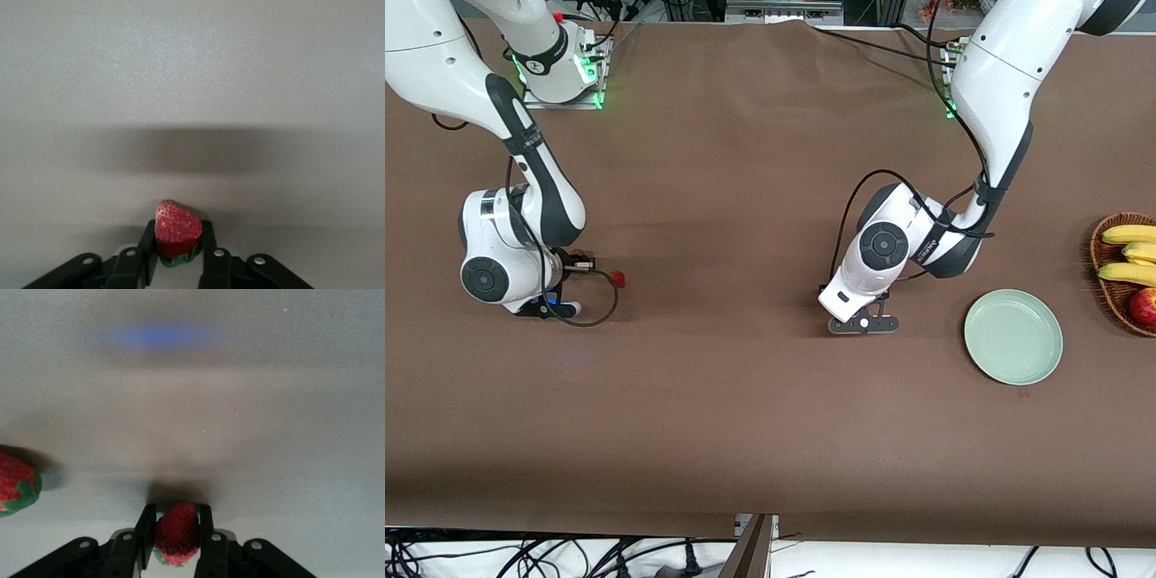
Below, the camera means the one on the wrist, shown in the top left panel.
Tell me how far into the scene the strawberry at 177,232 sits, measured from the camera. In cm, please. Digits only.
13.2
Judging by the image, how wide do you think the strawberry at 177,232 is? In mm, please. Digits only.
28
